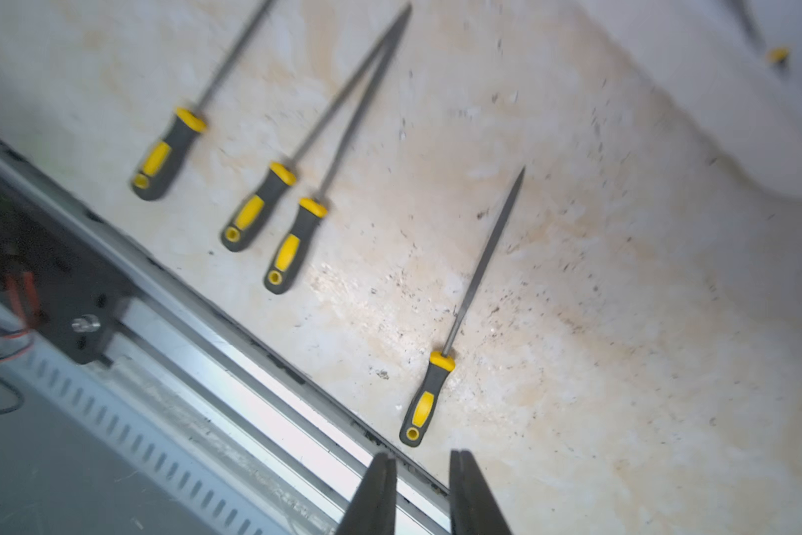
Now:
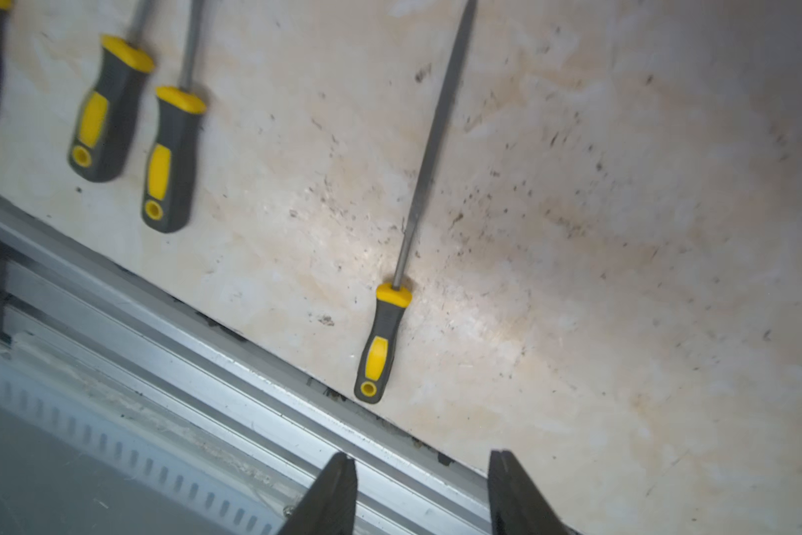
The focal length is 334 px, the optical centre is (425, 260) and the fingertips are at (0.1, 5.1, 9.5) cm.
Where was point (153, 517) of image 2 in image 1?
out of view
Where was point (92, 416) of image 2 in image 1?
[159, 435]
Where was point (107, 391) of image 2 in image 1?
[182, 415]
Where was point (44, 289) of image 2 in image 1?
[155, 323]
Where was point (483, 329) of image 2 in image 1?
[505, 394]
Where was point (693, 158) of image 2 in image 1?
[658, 291]
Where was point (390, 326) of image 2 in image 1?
[437, 384]
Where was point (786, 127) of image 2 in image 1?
[716, 280]
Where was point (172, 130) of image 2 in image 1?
[303, 226]
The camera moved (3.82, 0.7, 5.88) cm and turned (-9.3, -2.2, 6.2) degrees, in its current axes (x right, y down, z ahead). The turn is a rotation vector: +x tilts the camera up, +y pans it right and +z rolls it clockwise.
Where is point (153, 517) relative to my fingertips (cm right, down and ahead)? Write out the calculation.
Same point in image 1: out of view, so can't triangulate
Estimated depth ≈ 22.3 cm
Right of the camera ≈ -18.2 cm
Down from the camera ≈ 16.0 cm
From the fingertips = (right, down, depth) − fingertips = (-18.2, 16.0, 22.3) − (0.1, 5.1, 9.5) = (-18.3, 10.9, 12.8) cm
Between the fingers? no
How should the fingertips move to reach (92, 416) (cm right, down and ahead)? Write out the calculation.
Same point in image 1: (159, 435)
Lens distortion: small
Without the rotation = (159, 435) rotated by (9.3, 2.2, -6.2) degrees = (213, 391)
Parallax in x = 213 − 92 = 121 px
Pixels from centre = 213 − 425 = -212 px
Depth = (focal length × move right − pixels from centre × move ahead) / parallax = (334 × 3.82 − (-212) × 5.88) / 121 = (1275.88 − (-1246.56)) / 121 = 2522.44 / 121 = 20.8 cm
Right of the camera ≈ -20.8 cm
Down from the camera ≈ 9.0 cm
From the fingertips = (right, down, depth) − fingertips = (-20.8, 9.0, 20.8) − (0.1, 5.1, 9.5) = (-20.9, 3.9, 11.3) cm
Between the fingers? no
